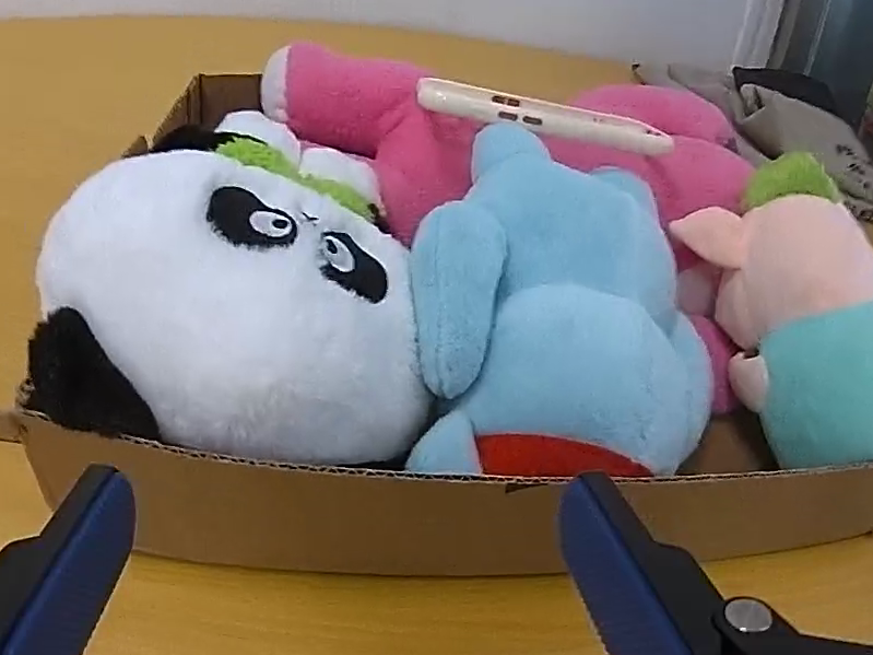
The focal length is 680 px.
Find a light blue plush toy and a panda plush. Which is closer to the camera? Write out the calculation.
Light blue plush toy: pixel (562, 355), depth ≈ 24.6 cm
Panda plush: pixel (228, 301), depth ≈ 20.9 cm
Depths: 20.9 < 24.6
Closer to the camera: panda plush
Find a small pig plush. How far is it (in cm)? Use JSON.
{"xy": [829, 365], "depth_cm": 25.3}
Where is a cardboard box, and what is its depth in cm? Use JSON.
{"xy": [204, 509], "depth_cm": 22.5}
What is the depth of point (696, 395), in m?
0.284
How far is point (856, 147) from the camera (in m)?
0.681
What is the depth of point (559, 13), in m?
0.914
